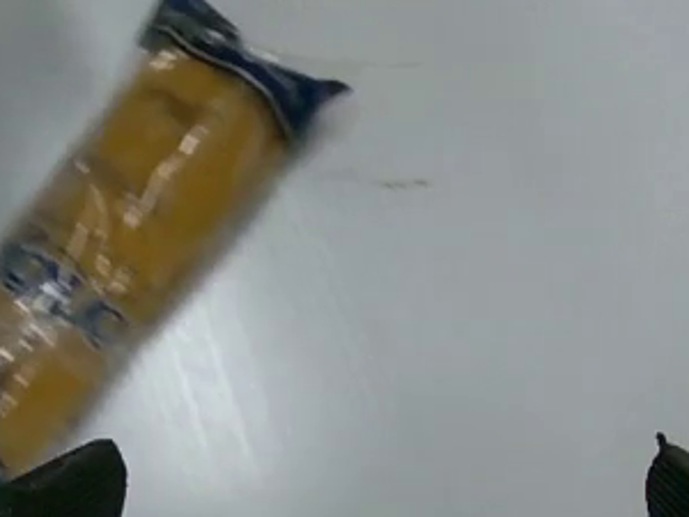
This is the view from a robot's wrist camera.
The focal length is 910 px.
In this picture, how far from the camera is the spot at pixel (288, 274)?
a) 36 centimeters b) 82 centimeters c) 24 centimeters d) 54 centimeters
a)
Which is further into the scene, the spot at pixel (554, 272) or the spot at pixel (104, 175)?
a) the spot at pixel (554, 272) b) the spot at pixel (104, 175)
a)
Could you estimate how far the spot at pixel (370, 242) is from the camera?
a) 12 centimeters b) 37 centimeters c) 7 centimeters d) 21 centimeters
b)
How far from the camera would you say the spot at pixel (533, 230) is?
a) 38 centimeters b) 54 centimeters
a)
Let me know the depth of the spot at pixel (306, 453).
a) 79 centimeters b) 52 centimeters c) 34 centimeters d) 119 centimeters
c)
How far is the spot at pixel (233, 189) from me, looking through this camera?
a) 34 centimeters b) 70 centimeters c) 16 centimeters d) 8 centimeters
a)
